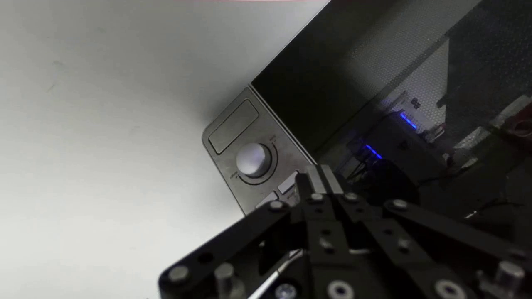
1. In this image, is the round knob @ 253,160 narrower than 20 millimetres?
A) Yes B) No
B)
